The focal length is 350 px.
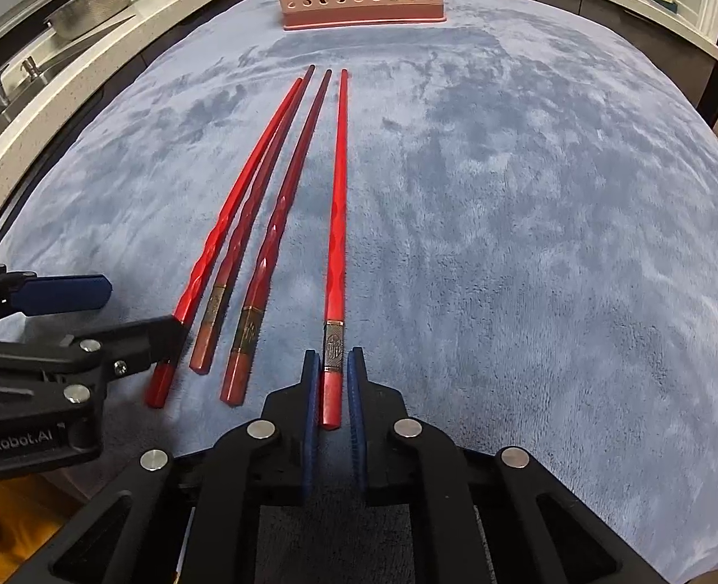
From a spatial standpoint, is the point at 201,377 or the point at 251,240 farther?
the point at 251,240

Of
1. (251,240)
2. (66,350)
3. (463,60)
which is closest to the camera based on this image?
(66,350)

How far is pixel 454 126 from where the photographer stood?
0.187 meters

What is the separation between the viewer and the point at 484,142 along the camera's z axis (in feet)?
0.585

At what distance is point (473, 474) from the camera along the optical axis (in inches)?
2.80

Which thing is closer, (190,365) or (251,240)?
(190,365)

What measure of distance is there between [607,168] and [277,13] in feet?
1.443

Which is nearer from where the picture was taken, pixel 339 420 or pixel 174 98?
pixel 339 420

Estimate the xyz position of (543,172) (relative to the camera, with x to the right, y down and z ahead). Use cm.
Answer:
(10.2, -6.4, 16.4)

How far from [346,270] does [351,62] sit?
19.7 cm

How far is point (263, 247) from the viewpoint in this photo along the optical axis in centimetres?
15.5

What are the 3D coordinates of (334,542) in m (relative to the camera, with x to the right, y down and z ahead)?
(-0.007, 0.085, 0.096)

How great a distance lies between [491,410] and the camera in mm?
114

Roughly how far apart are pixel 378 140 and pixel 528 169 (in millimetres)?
87

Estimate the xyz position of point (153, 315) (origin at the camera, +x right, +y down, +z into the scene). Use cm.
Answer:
(-9.8, 1.2, 14.6)

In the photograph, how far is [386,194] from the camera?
0.544 feet

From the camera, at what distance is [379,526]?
0.320 feet

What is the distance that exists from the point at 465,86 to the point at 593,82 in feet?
0.434

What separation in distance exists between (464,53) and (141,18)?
51.8cm

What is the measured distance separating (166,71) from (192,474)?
1.354 feet

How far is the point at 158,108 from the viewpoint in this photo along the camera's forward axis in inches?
9.42

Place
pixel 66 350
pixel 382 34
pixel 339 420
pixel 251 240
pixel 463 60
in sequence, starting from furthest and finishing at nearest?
pixel 382 34 → pixel 463 60 → pixel 251 240 → pixel 339 420 → pixel 66 350

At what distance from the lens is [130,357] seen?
0.317ft
